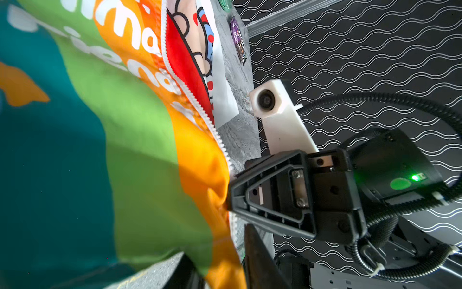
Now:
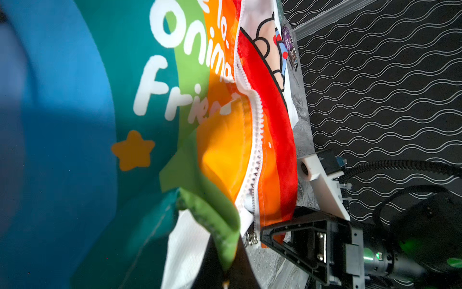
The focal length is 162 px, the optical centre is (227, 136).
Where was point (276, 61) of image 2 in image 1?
[197, 42]
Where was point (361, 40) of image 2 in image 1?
[302, 45]
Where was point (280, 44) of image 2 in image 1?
[205, 25]
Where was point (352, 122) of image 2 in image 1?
hidden
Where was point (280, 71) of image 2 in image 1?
[204, 54]
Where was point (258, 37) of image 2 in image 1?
[176, 12]
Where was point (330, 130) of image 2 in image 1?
hidden
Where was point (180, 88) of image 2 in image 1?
moved
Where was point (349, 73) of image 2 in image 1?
[291, 74]
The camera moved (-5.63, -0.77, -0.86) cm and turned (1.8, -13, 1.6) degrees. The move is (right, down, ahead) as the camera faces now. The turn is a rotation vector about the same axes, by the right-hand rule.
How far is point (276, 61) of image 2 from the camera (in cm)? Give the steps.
Match in image 1: (197, 42)
Lens distortion: small, but non-square pixels can throw off triangulation
Depth ≈ 20.4 cm
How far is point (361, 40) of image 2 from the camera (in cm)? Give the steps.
Match in image 1: (302, 45)
Lens distortion: small, but non-square pixels can throw off triangulation
Depth ≈ 57.8 cm
